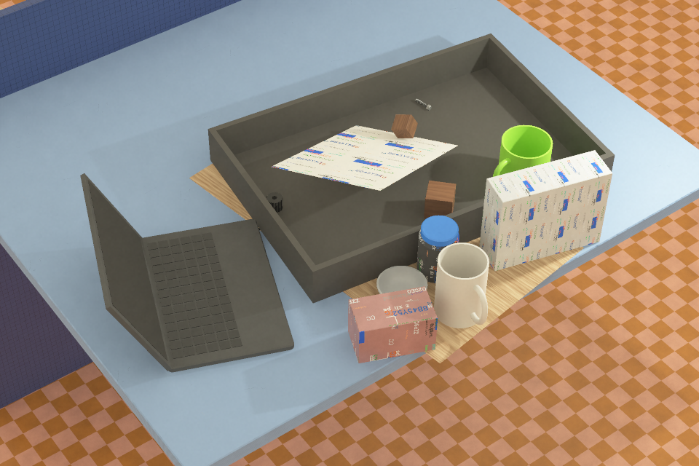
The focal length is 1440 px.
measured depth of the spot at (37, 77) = 9 ft
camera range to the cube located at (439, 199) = 8 ft
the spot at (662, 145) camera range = 9 ft
